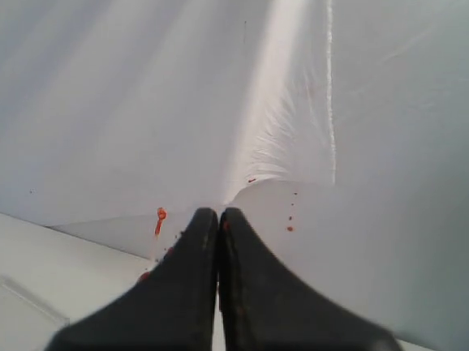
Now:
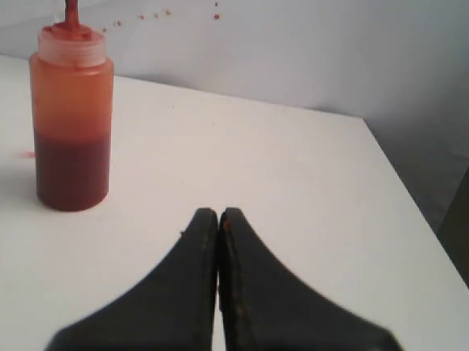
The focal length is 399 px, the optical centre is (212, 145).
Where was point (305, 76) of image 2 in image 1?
[381, 297]
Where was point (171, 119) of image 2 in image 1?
hidden
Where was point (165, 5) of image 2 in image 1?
hidden
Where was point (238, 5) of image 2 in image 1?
[311, 221]
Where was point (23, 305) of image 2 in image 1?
out of view
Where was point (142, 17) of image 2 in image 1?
hidden
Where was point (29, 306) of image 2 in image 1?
out of view
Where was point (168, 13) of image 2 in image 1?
hidden
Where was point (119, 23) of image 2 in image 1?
hidden
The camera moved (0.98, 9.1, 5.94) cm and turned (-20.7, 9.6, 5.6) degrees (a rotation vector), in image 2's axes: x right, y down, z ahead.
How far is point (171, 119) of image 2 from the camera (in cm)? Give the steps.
Match in image 1: hidden, so can't triangulate
Depth ≈ 60.9 cm
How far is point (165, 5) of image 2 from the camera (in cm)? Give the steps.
Match in image 1: hidden, so can't triangulate
Depth ≈ 65.9 cm
